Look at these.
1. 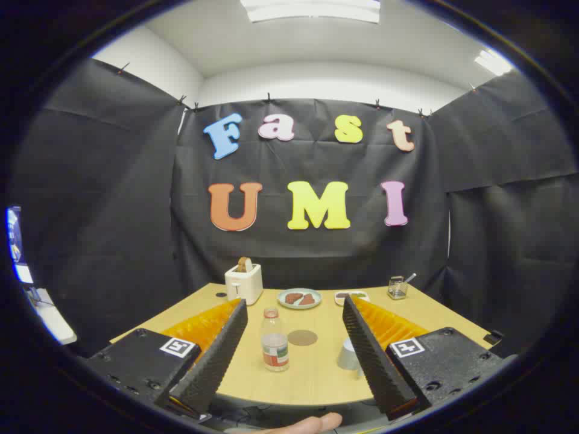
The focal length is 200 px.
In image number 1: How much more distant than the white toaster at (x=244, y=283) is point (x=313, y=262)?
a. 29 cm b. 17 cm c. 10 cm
a
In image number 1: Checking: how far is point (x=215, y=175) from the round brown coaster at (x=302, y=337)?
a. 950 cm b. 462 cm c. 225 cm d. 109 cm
d
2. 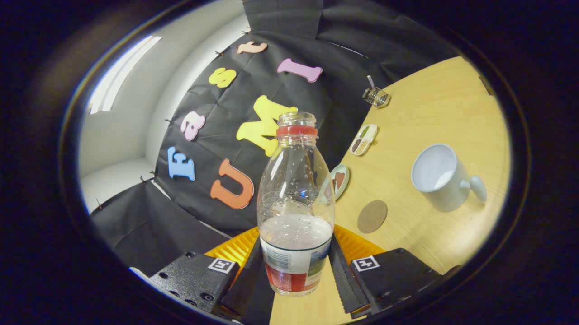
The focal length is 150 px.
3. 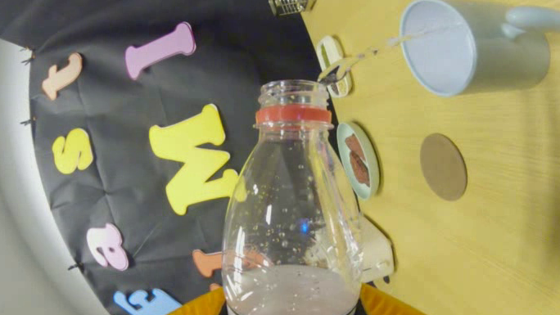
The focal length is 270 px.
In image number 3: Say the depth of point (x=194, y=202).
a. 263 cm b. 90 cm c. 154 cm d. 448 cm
b
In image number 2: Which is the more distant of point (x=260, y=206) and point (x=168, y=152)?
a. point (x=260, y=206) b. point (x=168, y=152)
b
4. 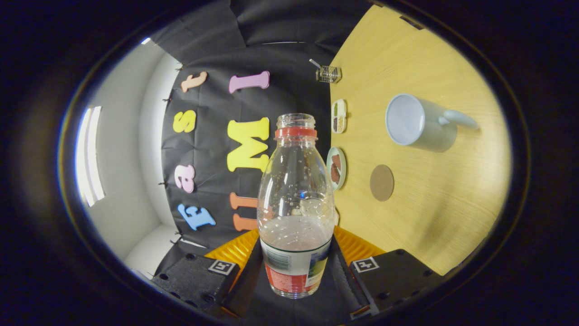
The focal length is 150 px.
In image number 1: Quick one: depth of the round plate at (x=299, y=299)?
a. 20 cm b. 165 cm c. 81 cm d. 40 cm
c
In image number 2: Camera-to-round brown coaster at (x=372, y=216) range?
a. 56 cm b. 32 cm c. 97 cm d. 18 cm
b
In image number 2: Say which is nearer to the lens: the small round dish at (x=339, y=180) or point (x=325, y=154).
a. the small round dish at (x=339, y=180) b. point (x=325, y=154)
a
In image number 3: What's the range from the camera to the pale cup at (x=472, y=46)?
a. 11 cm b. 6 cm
a
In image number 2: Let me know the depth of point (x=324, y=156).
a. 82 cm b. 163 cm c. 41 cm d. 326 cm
a
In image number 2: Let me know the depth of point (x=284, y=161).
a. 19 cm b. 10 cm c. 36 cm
b
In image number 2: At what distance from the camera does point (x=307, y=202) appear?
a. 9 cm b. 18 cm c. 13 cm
a
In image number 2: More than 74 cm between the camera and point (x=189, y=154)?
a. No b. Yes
b
